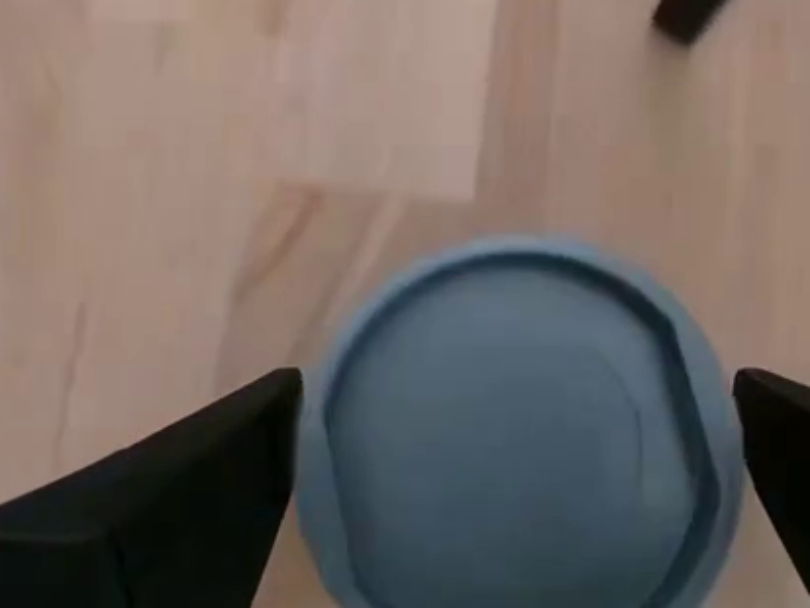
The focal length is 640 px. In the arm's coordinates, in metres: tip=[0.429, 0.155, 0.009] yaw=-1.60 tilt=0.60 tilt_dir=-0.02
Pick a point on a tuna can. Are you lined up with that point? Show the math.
Tuna can: pixel (512, 440)
Spot straight below the gripper: (528, 389)
Gap right in the picture ≈ -0.004 m
Gap up in the picture ≈ -0.008 m
Picture right, in the arm's axes = (cos(yaw), sin(yaw)) = (cos(-1.60), sin(-1.60)) = (-0.029, -1.000)
Picture up, in the arm's axes = (-sin(yaw), cos(yaw)) = (1.000, -0.029)
Move = gap right * picture right + gap up * picture up = -0.004 * (-0.029, -1.000) + (-0.008) * (1.000, -0.029) = (-0.008, 0.004) m
New position = tip + move = (0.429, 0.155) + (-0.008, 0.004) = (0.421, 0.159) m
Distance to move = sqrt((-0.008)^2 + 0.004^2) = 0.009 m
Lined up (within 0.02 m)? 0.009 < 0.02, so yes
